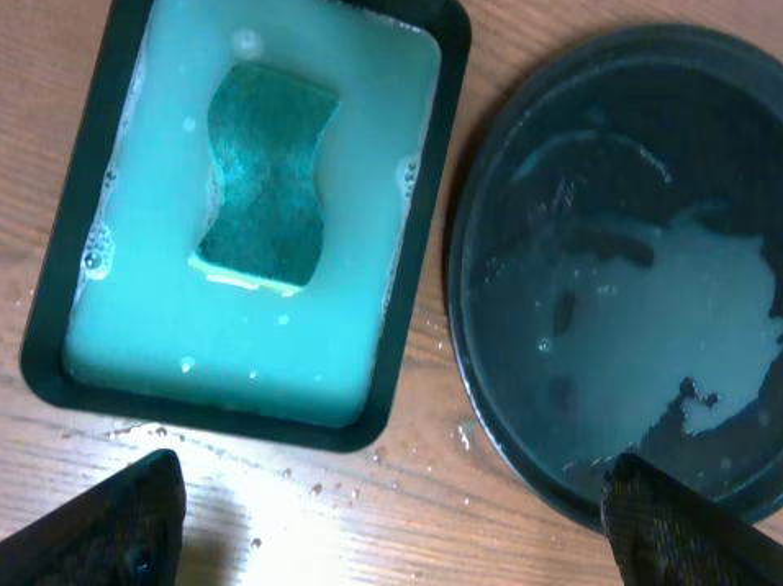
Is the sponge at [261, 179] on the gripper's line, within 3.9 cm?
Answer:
Nope.
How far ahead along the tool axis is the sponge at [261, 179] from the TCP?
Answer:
Approximately 21.5 cm.
